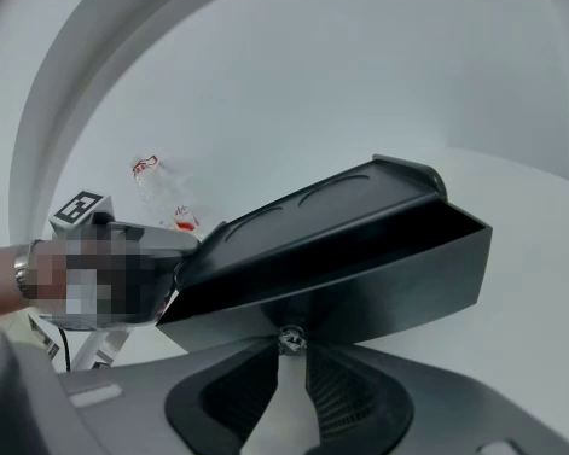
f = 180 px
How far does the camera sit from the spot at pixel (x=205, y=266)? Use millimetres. 159 mm.
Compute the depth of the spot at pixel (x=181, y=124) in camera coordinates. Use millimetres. 377 mm.
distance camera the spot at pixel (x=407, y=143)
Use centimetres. 36.0 cm.
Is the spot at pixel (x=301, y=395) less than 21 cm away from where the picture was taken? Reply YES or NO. YES.
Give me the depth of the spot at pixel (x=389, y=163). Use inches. 6.5 in.
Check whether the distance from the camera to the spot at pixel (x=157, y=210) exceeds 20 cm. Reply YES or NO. YES.
